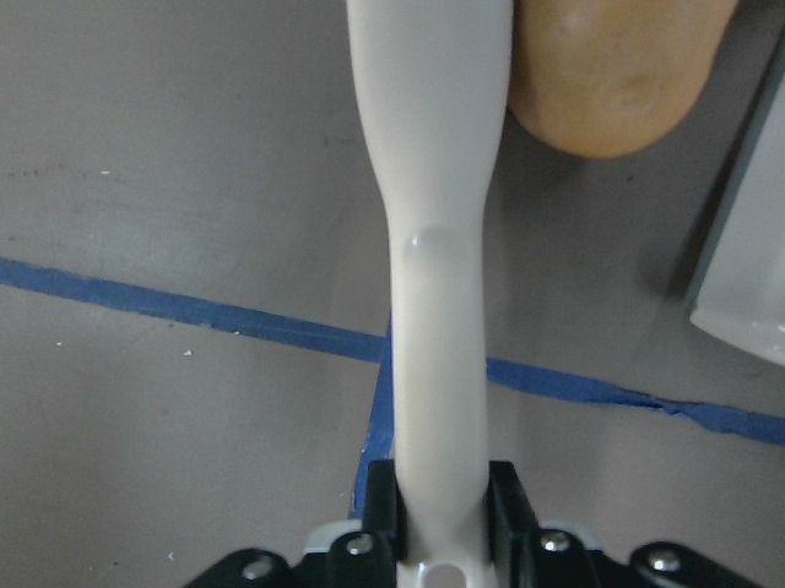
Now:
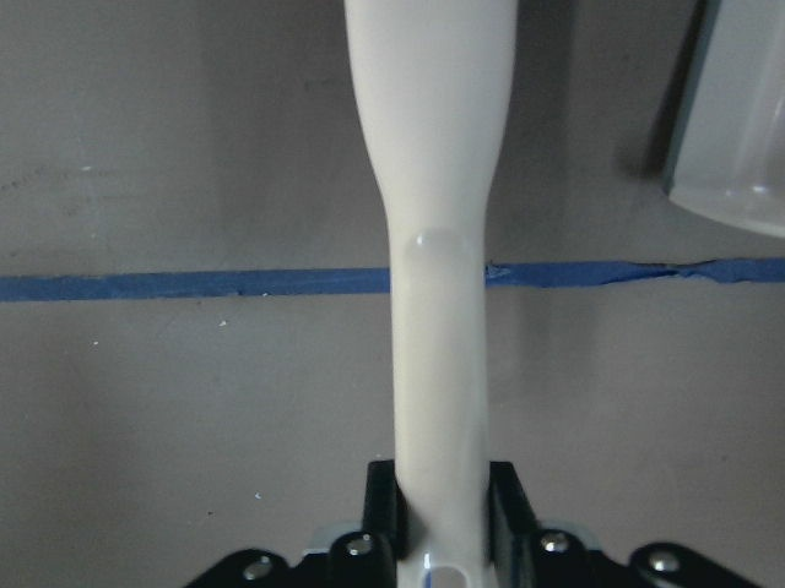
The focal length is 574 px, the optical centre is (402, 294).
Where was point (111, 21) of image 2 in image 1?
[166, 48]
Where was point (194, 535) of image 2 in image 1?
[93, 586]
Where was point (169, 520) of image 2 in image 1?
[73, 560]
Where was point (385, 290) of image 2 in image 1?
[357, 356]
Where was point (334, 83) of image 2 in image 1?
[351, 144]
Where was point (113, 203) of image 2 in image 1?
[118, 210]
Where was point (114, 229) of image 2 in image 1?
[112, 235]
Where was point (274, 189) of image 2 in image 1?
[272, 229]
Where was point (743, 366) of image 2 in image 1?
[725, 532]
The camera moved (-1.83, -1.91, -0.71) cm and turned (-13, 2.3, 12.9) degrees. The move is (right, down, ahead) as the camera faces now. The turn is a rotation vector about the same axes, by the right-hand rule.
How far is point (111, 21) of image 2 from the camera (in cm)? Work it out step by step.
Same point in image 1: (166, 48)
Lens distortion: small
With the camera's turn undone = (166, 48) rotated by (13, -2.3, -12.9) degrees = (34, -57)
Parallax in y = -57 - 21 = -78 px
Pixels from centre = -57 - 294 = -351 px
Depth = (focal length * move down - pixels from centre * move ahead) / parallax = (574 * (-1.91) - (-351) * (-0.71)) / (-78) = (-1096.34 - 249.21) / (-78) = -1345.55 / (-78) = 17.3 cm
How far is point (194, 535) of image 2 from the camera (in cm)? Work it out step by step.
Same point in image 1: (93, 586)
Lens distortion: small
With the camera's turn undone = (93, 586) rotated by (13, -2.3, -12.9) degrees = (148, 499)
Parallax in x = 148 - 194 = -46 px
Pixels from centre = 148 - 402 = -254 px
Depth = (focal length * move right - pixels from centre * move ahead) / parallax = (574 * (-1.83) - (-254) * (-0.71)) / (-46) = (-1050.42 - 180.34) / (-46) = -1230.76 / (-46) = 26.8 cm
